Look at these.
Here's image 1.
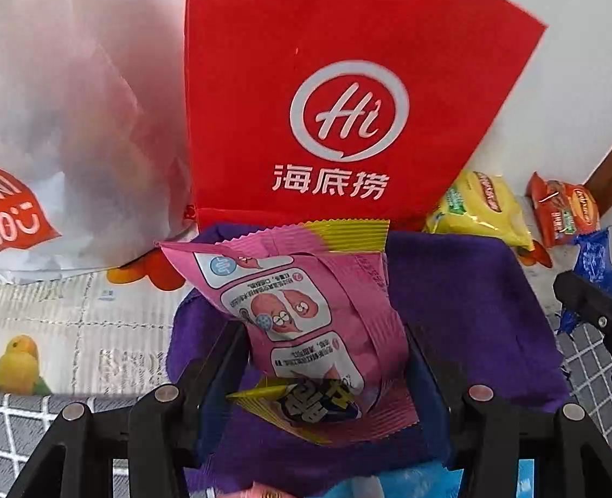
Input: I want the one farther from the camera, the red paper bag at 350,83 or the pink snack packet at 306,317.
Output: The red paper bag
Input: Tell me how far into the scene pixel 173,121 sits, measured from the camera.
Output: 278 mm
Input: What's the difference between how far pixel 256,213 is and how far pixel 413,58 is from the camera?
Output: 109 mm
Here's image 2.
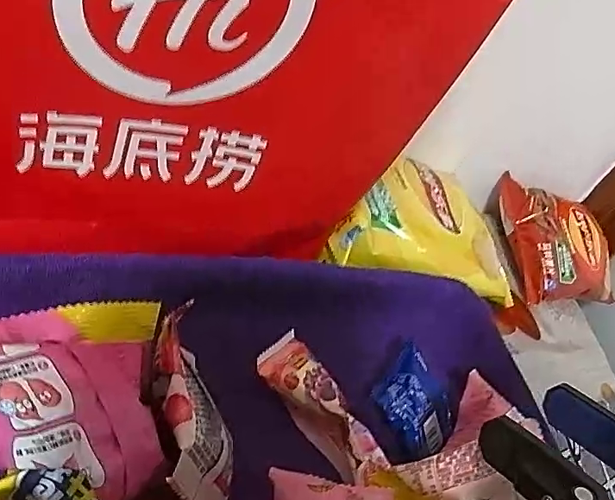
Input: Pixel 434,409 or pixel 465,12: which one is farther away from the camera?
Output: Pixel 434,409
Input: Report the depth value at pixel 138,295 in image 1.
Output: 269 mm
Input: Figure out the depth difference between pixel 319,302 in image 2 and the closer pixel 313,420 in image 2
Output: 43 mm
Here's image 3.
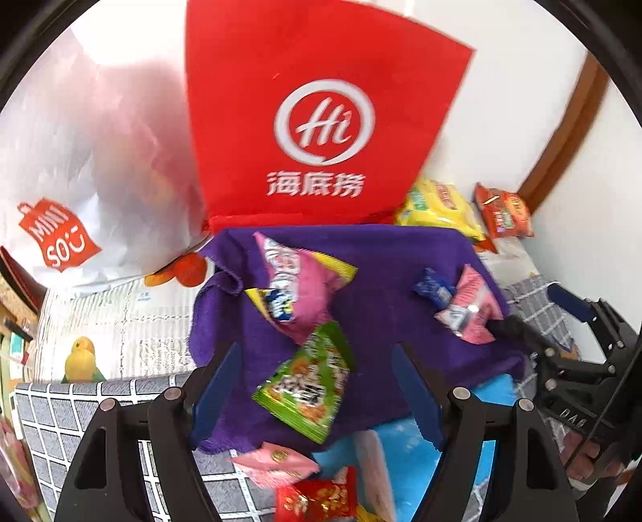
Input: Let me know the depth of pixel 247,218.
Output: 252 mm
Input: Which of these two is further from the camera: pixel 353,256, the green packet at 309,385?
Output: Pixel 353,256
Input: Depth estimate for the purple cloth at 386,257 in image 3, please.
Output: 295 mm
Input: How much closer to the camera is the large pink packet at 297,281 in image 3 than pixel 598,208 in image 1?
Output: 290 mm
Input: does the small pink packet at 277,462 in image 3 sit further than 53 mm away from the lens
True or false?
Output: True
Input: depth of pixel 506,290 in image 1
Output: 319 mm
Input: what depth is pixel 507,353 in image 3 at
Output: 217 mm
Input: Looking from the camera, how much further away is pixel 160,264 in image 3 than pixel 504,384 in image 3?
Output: 77 mm
